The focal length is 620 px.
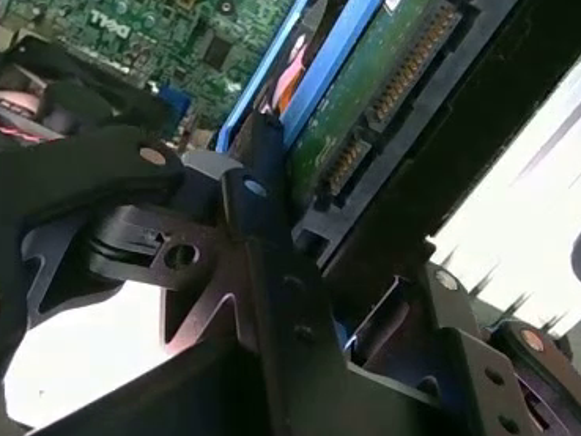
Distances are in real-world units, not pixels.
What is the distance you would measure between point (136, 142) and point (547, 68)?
7.2 cm

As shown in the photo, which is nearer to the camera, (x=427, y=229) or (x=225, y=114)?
(x=427, y=229)

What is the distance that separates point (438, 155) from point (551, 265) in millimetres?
451

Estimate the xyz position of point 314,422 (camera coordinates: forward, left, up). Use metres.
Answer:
(0.071, -0.003, -0.023)

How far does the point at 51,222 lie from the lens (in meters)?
0.088

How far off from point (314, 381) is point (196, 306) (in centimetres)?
3.5

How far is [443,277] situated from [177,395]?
70 mm

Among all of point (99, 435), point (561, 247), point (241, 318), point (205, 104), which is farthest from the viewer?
point (561, 247)

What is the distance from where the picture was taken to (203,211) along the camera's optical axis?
116 millimetres

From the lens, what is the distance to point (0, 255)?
7.6 cm

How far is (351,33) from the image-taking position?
0.448 feet

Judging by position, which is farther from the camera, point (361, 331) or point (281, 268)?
point (361, 331)

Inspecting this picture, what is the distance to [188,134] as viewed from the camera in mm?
414

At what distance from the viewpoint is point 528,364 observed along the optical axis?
0.383 ft

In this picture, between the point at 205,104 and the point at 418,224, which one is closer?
the point at 418,224

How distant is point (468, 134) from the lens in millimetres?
113

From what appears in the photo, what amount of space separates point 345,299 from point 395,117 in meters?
0.038

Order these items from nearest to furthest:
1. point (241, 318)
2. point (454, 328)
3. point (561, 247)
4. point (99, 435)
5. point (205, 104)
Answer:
point (99, 435) < point (241, 318) < point (454, 328) < point (205, 104) < point (561, 247)

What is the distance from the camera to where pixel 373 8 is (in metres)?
0.133

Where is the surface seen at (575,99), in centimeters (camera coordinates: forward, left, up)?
(44.8, -20.2, 8.4)

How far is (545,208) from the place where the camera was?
49.3cm

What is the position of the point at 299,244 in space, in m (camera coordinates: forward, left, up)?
(0.125, -0.002, -0.005)

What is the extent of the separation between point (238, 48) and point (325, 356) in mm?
352
